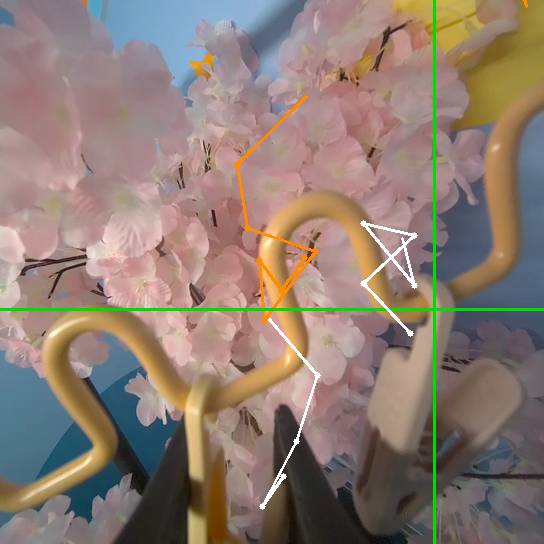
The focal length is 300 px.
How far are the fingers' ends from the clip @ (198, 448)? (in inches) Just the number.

0.7

